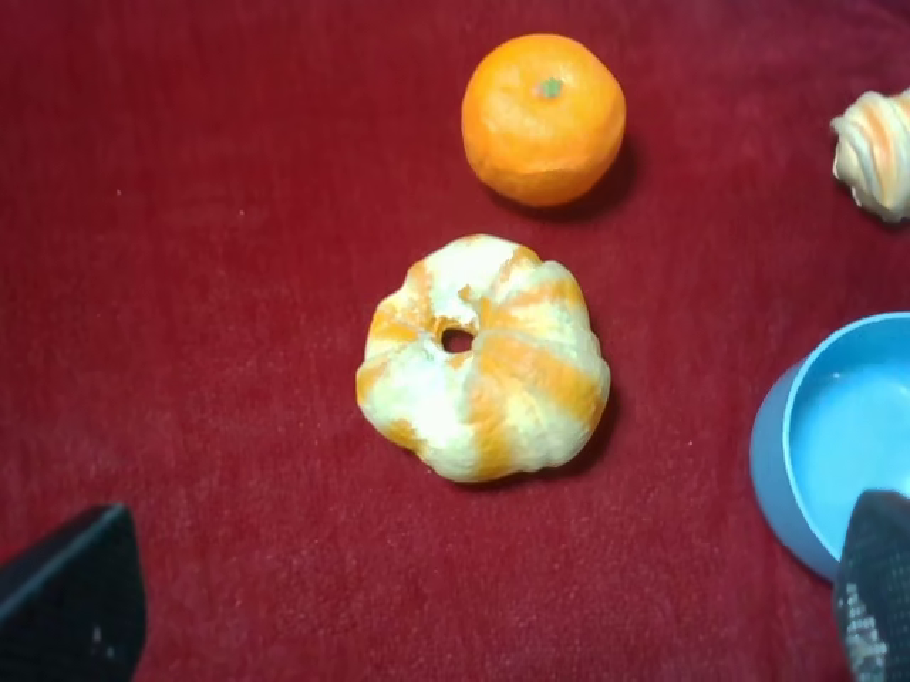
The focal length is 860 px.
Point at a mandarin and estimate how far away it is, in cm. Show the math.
Pixel: (542, 105)
Edge pixels: (543, 34), (543, 206)
Apparent size = 206 - 34 = 172 px
Actual size ≈ 7.4 cm
Depth = focal length · actual size / apparent size = 860 · 7.4 / 172 = 37.0 cm
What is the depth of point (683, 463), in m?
0.383
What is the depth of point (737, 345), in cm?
40.0
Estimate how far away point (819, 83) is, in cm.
44.2
